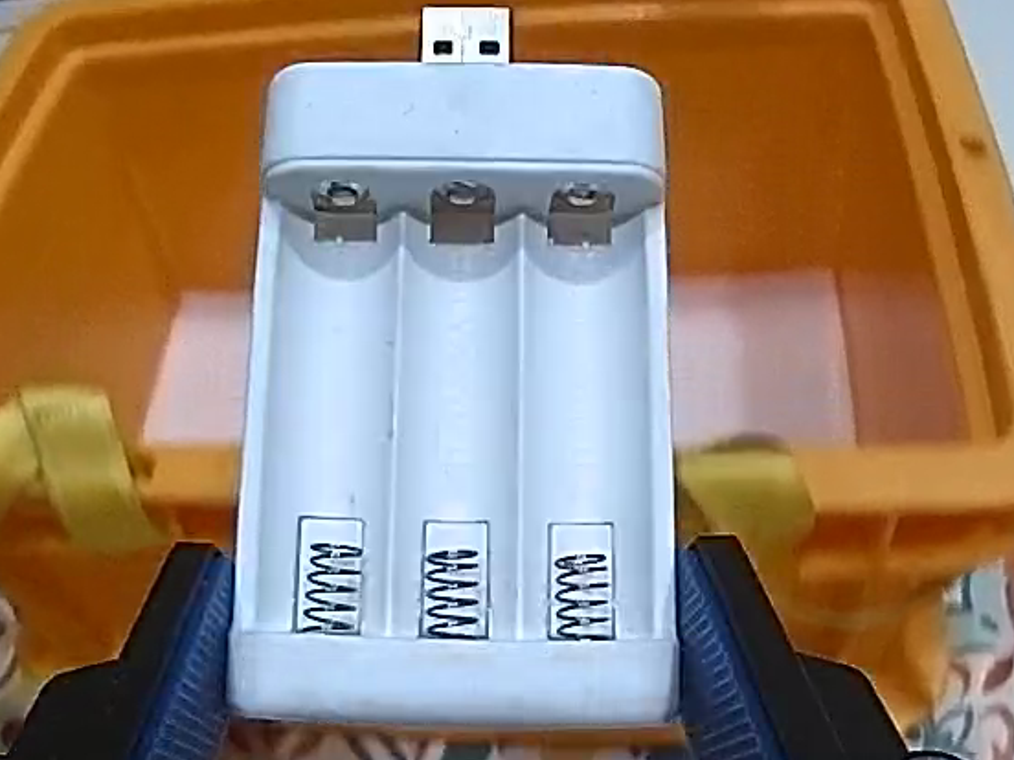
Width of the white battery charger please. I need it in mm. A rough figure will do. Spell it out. forty-seven millimetres
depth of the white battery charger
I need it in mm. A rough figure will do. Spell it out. one hundred nineteen millimetres
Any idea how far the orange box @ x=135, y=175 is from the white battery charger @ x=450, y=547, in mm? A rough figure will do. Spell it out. three hundred twelve millimetres
